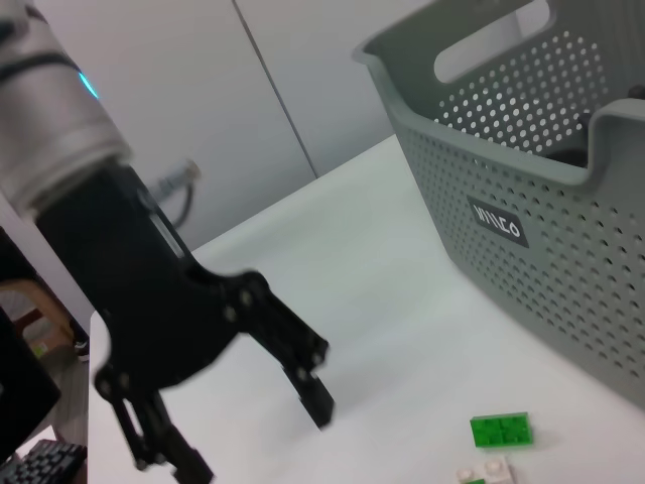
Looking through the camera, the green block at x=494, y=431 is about 14.0 in away.
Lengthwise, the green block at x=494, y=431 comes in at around 1.3 in.
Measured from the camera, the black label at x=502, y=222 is 13.8 in away.
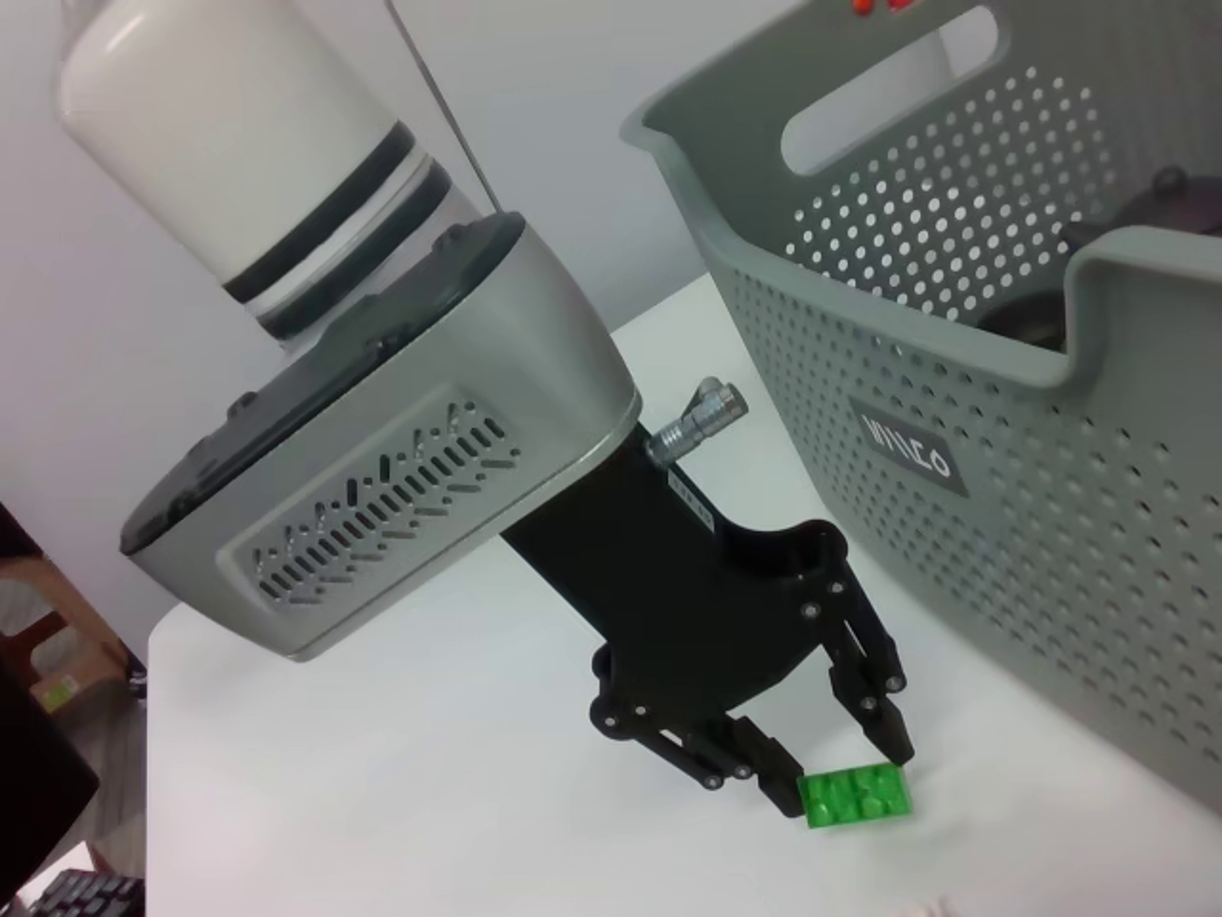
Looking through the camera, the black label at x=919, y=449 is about 13.6 in away.
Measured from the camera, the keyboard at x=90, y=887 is 34.9 in away.
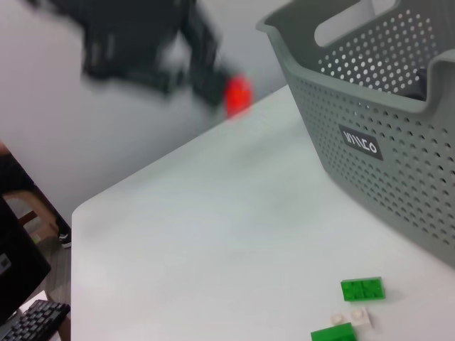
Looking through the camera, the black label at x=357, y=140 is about 14.1 in away.
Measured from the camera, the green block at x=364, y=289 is 13.9 in away.
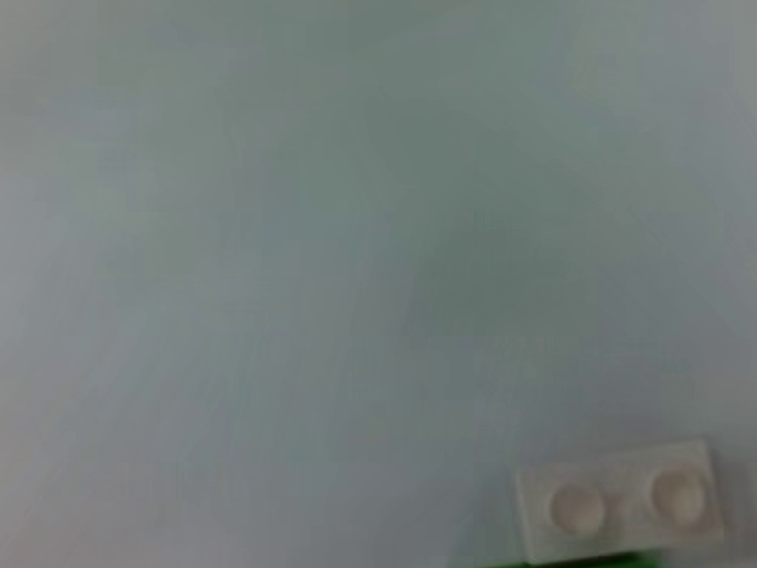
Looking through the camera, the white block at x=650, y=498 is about 7.5 in away.
